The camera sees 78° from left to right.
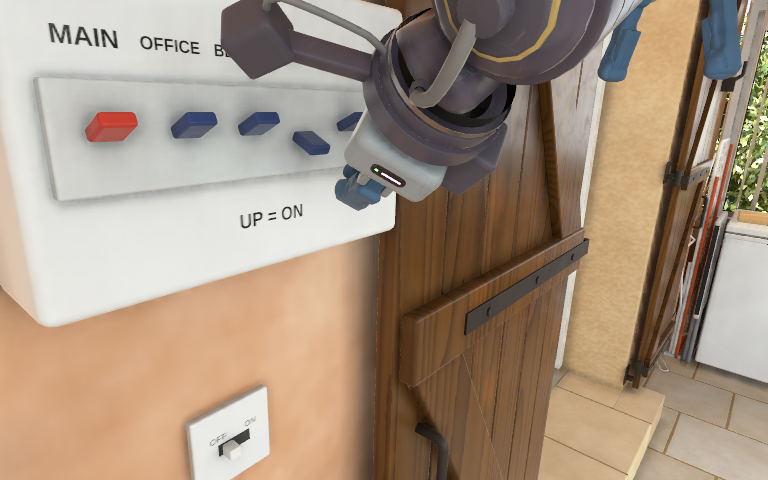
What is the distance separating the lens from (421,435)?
63.4 centimetres

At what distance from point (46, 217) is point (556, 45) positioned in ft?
0.809

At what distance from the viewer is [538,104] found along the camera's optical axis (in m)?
0.727

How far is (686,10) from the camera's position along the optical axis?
1.830 m

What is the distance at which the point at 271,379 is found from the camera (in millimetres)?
497

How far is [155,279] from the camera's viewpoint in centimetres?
29.0

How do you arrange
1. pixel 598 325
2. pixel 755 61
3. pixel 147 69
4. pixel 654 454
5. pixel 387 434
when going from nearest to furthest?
pixel 147 69 < pixel 387 434 < pixel 654 454 < pixel 598 325 < pixel 755 61

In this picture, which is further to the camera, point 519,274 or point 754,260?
point 754,260

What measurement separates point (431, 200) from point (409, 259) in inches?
2.91

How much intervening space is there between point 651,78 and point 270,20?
2176 millimetres

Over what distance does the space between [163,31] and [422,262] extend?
1.228ft

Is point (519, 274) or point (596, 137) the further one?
point (596, 137)

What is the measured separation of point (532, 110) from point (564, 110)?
78mm

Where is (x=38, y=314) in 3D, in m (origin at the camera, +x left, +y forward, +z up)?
(0.182, 0.250, -0.039)

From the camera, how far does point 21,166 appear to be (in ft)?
0.748

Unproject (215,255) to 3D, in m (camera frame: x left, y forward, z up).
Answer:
(0.113, 0.318, -0.010)

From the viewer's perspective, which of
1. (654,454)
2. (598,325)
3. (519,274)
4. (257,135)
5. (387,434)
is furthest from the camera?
(598,325)

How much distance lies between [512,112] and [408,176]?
0.494 meters

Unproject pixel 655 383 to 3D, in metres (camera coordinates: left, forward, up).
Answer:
(-1.482, 2.592, -0.783)

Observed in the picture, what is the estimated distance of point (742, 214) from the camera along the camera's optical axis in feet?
8.523

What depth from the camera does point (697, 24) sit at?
184.9 centimetres

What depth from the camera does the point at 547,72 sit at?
15.6cm

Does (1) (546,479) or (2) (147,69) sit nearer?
(2) (147,69)
